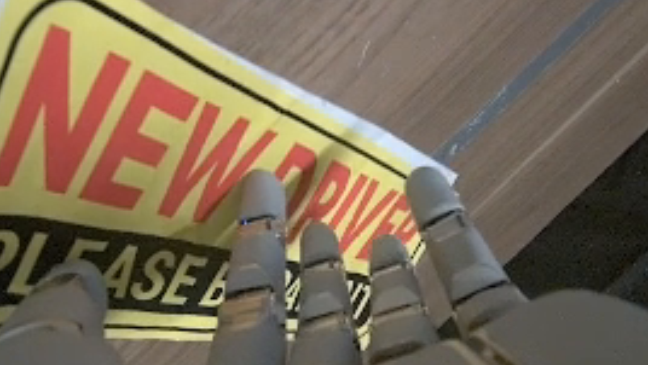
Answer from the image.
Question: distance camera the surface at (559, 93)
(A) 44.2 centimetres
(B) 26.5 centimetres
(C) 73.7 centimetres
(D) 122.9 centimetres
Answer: (B)

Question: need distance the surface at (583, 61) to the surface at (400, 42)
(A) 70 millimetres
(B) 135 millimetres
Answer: (B)

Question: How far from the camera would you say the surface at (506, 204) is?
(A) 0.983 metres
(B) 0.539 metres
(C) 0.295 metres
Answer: (C)

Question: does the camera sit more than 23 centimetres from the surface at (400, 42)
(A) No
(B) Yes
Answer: (A)

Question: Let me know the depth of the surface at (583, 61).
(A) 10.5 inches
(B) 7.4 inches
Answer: (A)

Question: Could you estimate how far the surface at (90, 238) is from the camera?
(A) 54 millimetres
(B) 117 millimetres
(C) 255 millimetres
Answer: (B)

